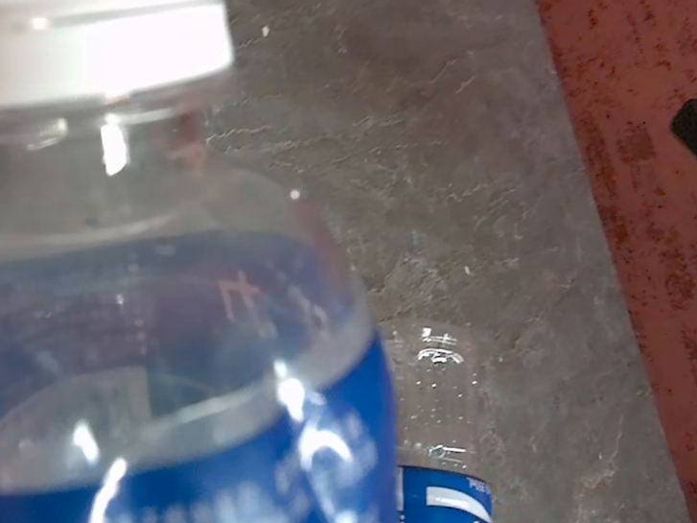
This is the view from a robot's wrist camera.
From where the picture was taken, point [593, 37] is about 83.3 cm away.
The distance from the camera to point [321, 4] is 48.2 cm.
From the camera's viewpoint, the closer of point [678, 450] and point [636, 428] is point [636, 428].
